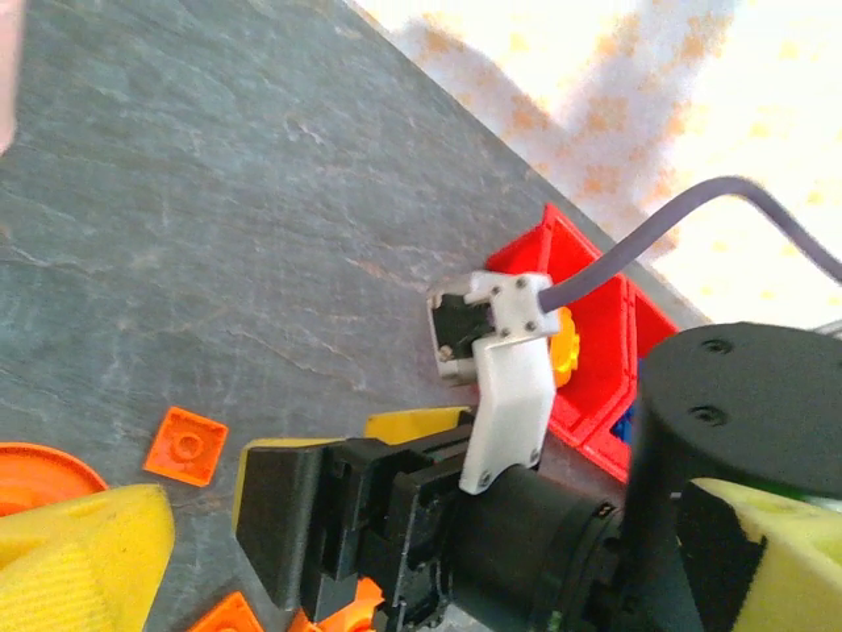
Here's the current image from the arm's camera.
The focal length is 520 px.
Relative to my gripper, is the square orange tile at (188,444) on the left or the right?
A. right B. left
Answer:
B.
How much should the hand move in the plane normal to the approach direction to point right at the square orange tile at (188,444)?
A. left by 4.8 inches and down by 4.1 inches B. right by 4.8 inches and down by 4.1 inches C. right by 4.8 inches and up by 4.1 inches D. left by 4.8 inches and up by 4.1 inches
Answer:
A.
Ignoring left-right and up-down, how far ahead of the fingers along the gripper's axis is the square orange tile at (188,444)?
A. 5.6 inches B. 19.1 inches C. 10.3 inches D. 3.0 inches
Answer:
A.
